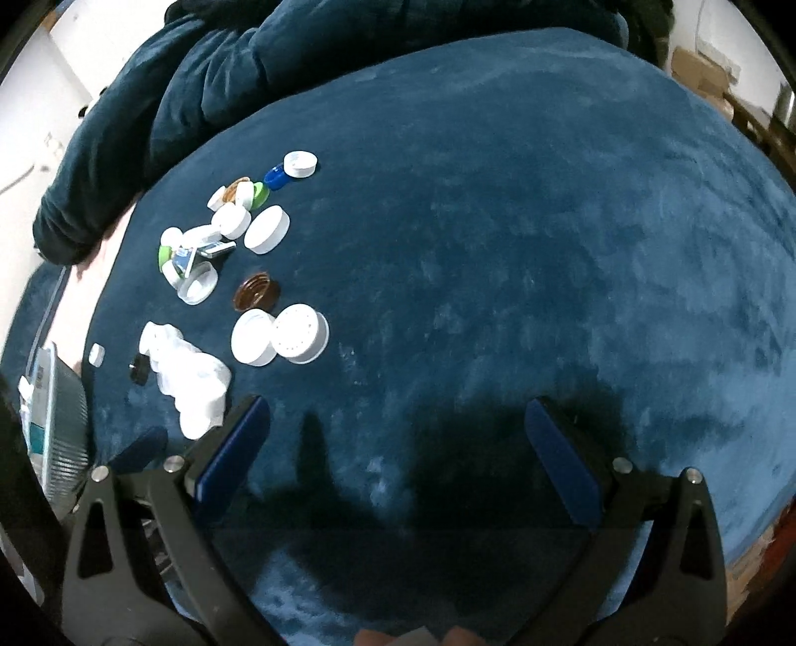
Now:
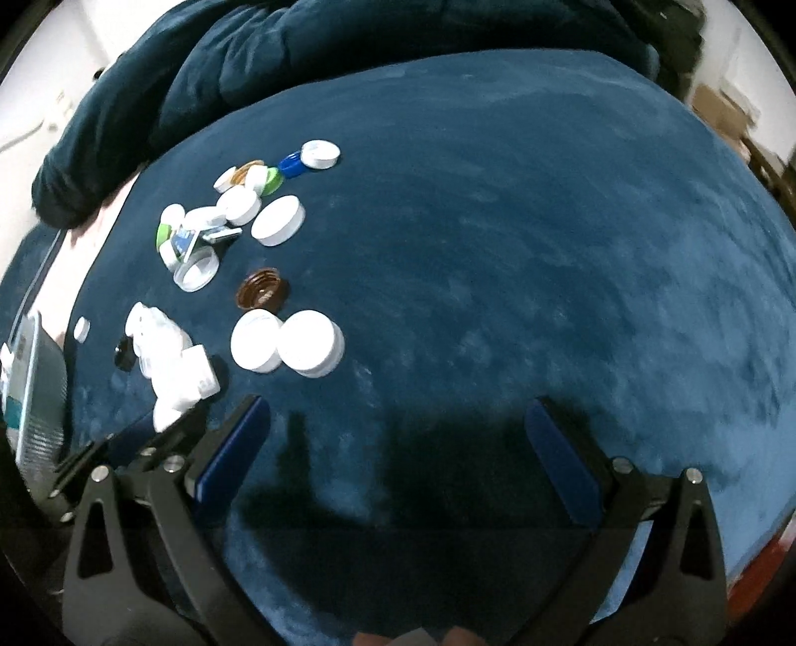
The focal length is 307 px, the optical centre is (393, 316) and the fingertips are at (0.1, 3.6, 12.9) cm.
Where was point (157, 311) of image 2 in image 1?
[171, 328]
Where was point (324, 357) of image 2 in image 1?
[311, 343]
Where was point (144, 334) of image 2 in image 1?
[159, 350]
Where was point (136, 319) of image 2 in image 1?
[150, 337]
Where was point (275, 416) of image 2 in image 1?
[274, 406]
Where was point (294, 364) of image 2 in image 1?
[286, 353]
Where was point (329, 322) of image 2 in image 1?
[314, 312]
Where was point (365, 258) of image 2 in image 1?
[347, 252]
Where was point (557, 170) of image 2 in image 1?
[524, 146]
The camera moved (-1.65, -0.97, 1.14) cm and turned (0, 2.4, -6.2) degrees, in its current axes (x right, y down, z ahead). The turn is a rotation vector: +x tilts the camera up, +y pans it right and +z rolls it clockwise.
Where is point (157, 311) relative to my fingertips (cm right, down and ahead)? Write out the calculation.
In image 1: (171, 328)
Lens distortion: too large to triangulate
Depth by eye ≈ 17.8 cm
Right of the camera ≈ -17.5 cm
Down from the camera ≈ -0.4 cm
Offset = (right, down, depth) - fingertips = (-17.5, -0.4, 17.8) - (0.1, 3.6, 12.9) = (-17.6, -4.0, 4.9) cm
Between the fingers? no
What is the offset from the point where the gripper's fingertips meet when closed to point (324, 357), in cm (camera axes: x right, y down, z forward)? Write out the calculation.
In image 1: (311, 343)
Lens distortion: small
Corrected for the turn = (311, 343) rotated by (0, -2.4, 6.2) degrees = (295, 334)
Parallax in x = 295 - 324 = -29 px
Pixels from centre = 295 - 393 = -98 px
Depth = (focal length · move right - pixels from centre · move ahead) / parallax = (307 · (-1.65) - (-98) · 1.14) / (-29) = (-506.55 - (-111.72)) / (-29) = -394.83 / (-29) = 13.6 cm
Right of the camera = (x - centre x) · depth / focal length = (324 - 393) · 13.6 / 307 = -3.1 cm
Down from the camera = (y - centre y) · depth / focal length = (357 - 316) · 13.6 / 307 = 1.8 cm
Offset = (right, down, depth) - fingertips = (-3.1, 1.8, 13.6) - (0.1, 3.6, 12.9) = (-3.2, -1.8, 0.7) cm
Between the fingers? maybe
